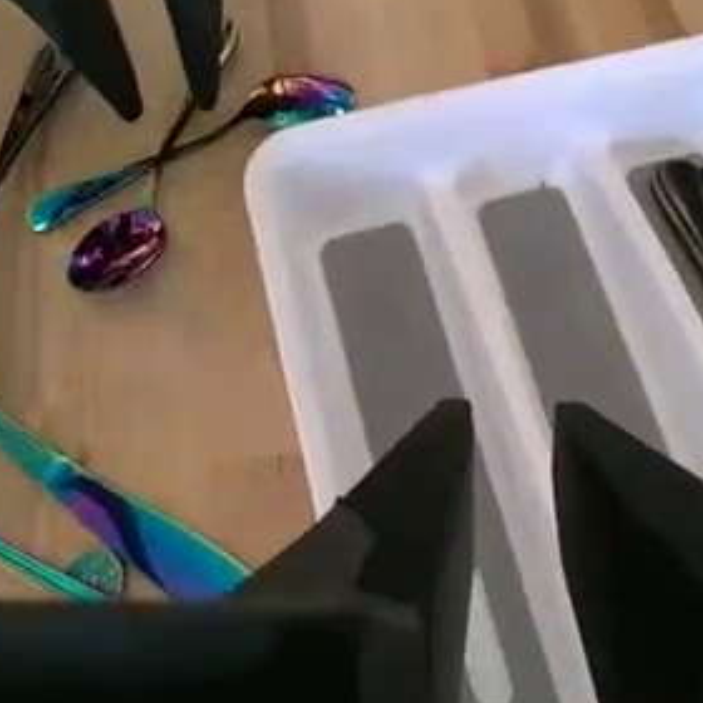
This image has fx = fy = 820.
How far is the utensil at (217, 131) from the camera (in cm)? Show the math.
Real span ≈ 13.0 cm
Edge pixels: (31, 206), (341, 82)
Apparent span = √((341 - 31)² + (206 - 82)²) = 334 px
Depth = focal length × real span / apparent span = 820 × 13.0 / 334 = 31.9 cm
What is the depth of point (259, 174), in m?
0.264
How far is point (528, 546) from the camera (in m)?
0.253
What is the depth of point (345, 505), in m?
0.075
